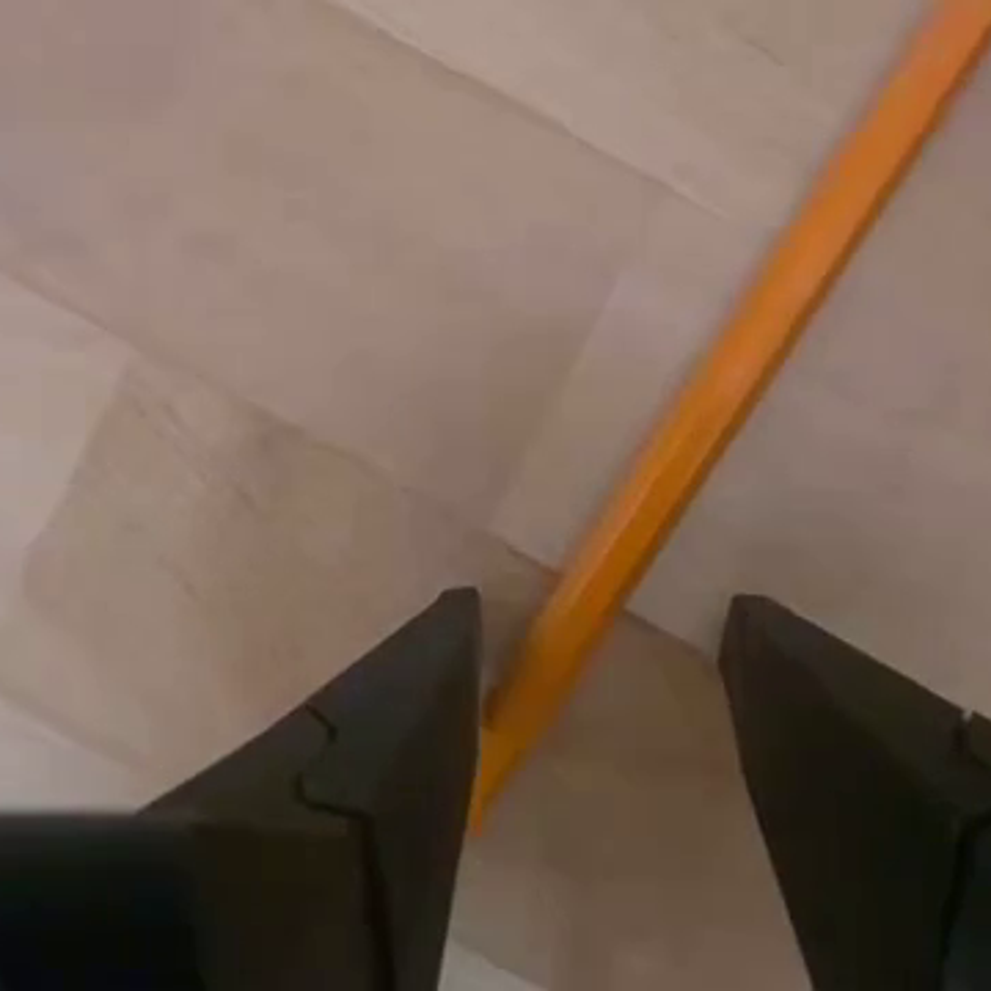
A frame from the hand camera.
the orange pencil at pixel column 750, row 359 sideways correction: 1.5 cm right
